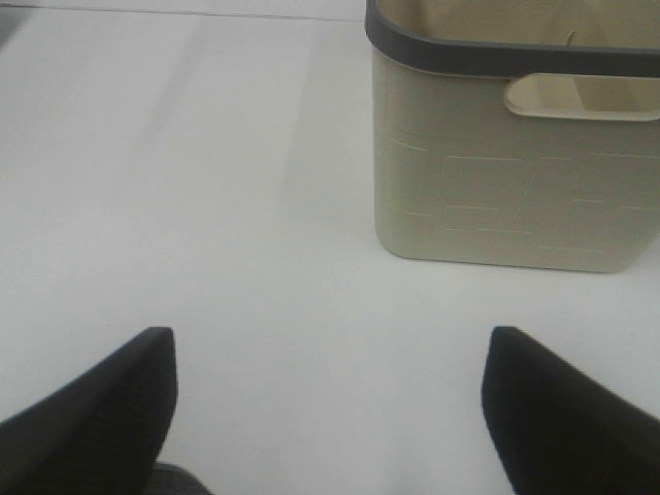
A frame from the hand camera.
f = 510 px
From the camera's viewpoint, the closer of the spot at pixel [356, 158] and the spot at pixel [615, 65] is the spot at pixel [615, 65].
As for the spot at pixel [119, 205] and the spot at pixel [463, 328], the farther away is the spot at pixel [119, 205].
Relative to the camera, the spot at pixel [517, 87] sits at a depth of 30.0 centimeters.
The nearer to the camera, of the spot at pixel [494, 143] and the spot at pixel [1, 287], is the spot at pixel [494, 143].
